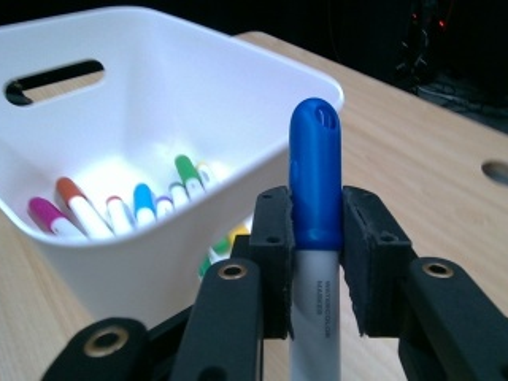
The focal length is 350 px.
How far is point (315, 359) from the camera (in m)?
0.10
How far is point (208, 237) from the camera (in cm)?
15.3
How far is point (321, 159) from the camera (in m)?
0.11
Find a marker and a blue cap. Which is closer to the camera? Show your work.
Marker: pixel (89, 218), depth ≈ 29.8 cm
Blue cap: pixel (313, 123), depth ≈ 11.0 cm
Comparison: 11.0 < 29.8
Answer: blue cap
